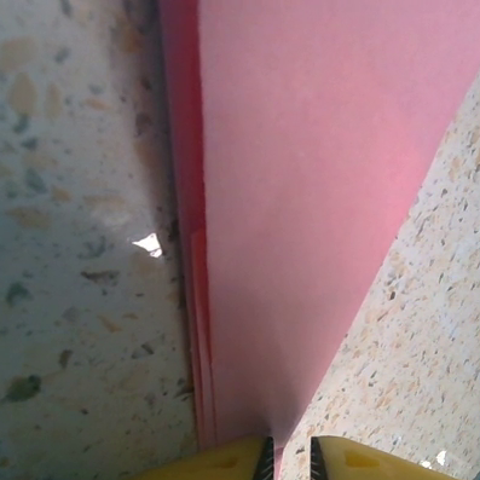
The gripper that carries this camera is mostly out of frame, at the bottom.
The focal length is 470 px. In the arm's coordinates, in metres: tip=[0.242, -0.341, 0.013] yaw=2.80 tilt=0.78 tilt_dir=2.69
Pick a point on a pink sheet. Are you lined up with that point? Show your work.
Pink sheet: at (333, 92)
Where the gripper would land if lowered vertically: (274, 445)
Gap right in the picture ~ 0.010 m
Gap up in the picture ~ 0.066 m
Picture right, in the arm's axes = (cos(yaw), sin(yaw)) = (cos(2.80), sin(2.80)) = (-0.942, 0.335)
Picture up, in the arm's axes = (-sin(yaw), cos(yaw)) = (-0.335, -0.942)
Move = gap right * picture right + gap up * picture up = 0.010 * (-0.942, 0.335) + 0.066 * (-0.335, -0.942) = (-0.032, -0.059) m
Goal = tip + move = (0.242, -0.341) + (-0.032, -0.059) = (0.210, -0.400) m
Distance to move = sqrt((-0.032)**2 + (-0.059)**2) = 0.067 m
Lined up (within 0.02 m)? 0.067 >= 0.02, so no
